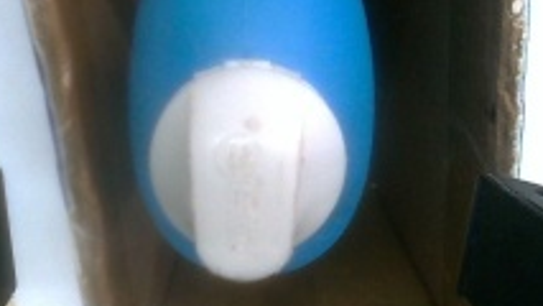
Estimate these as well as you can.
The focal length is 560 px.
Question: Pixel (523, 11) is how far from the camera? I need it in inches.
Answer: 4.6 in.

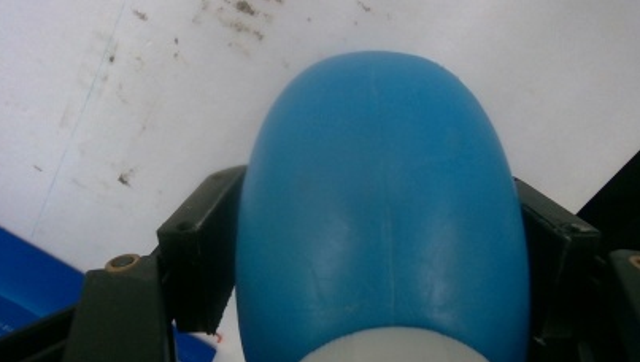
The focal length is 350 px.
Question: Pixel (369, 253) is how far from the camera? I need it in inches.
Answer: 2.5 in.

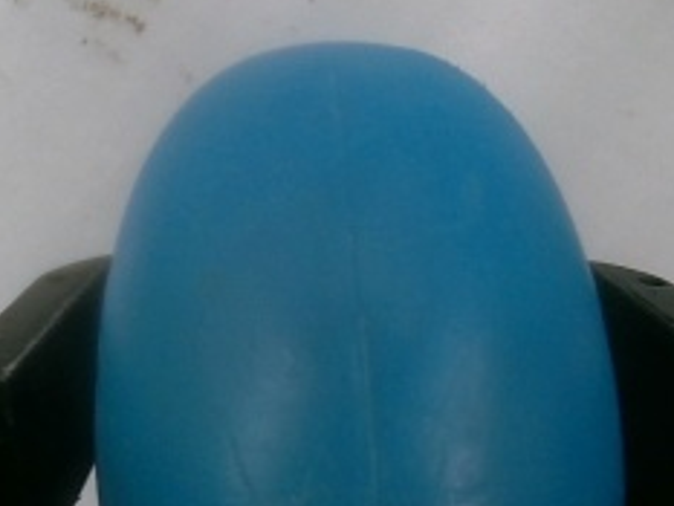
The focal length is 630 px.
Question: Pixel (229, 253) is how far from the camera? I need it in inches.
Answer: 3.0 in.

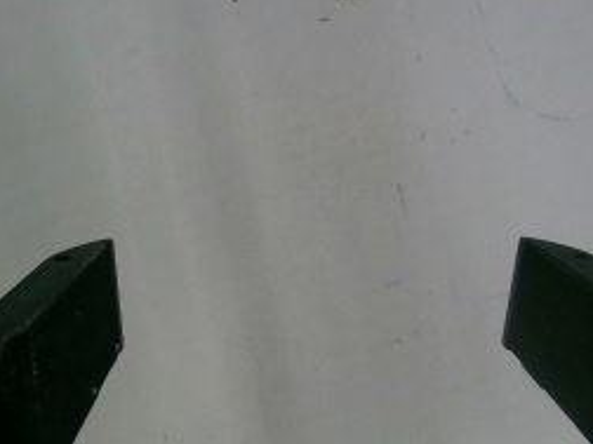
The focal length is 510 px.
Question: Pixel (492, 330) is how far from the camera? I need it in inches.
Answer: 9.7 in.

